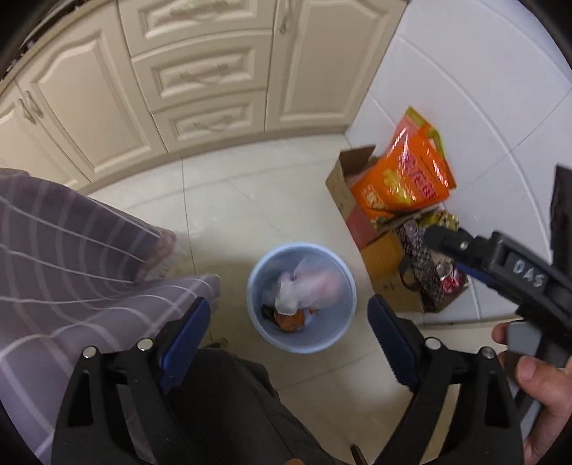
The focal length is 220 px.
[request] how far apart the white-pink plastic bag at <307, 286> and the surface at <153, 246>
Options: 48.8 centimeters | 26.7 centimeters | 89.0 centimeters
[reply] 48.8 centimeters
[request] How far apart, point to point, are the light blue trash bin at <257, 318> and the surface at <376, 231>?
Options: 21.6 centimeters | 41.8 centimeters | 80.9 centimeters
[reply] 41.8 centimeters
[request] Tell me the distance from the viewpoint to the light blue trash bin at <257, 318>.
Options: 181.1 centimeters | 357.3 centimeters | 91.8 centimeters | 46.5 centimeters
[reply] 46.5 centimeters
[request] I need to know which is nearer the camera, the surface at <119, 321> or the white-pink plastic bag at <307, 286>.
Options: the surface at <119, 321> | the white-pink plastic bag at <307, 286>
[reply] the surface at <119, 321>
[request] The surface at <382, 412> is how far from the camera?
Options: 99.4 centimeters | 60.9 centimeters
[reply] 60.9 centimeters
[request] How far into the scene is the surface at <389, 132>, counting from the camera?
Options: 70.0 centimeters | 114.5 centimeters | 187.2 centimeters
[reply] 70.0 centimeters
